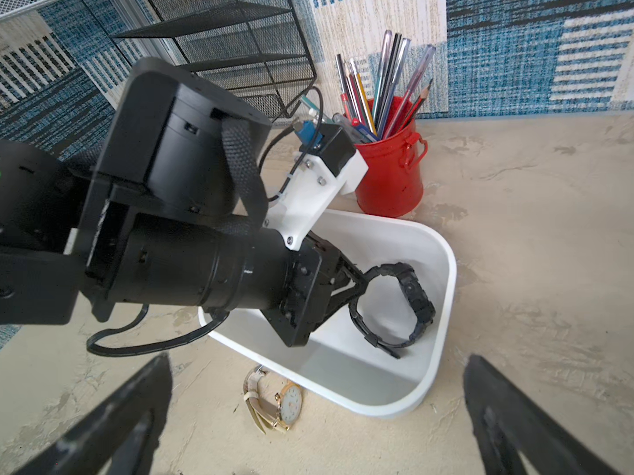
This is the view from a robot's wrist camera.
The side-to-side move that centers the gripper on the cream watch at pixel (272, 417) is 1.8 inches left.
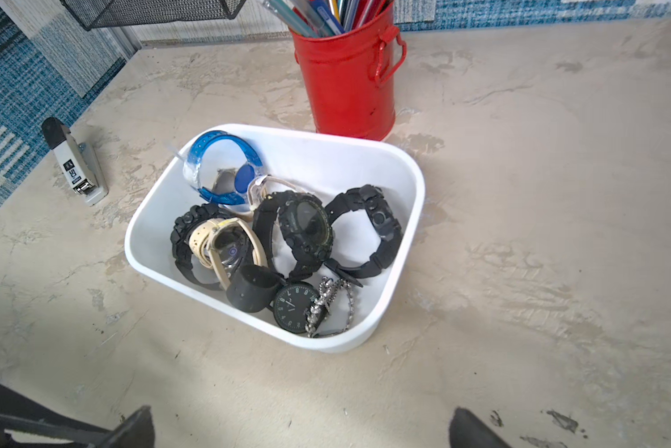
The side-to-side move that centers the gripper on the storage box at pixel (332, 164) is 1.0 inches right.
